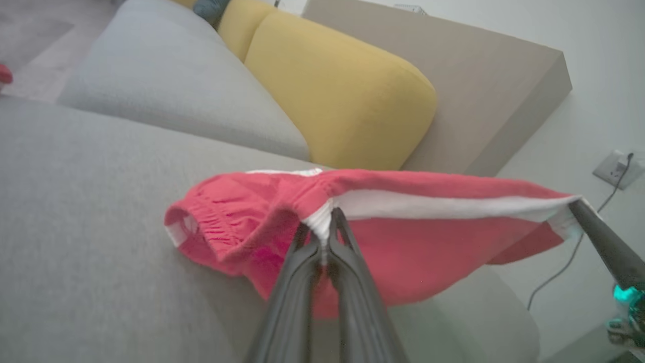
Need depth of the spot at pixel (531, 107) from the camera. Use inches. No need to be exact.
27in.
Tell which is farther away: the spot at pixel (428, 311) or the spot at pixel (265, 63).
The spot at pixel (265, 63).
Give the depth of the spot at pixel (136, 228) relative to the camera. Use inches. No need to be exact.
8in.
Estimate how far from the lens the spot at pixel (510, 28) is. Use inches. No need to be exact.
36in.
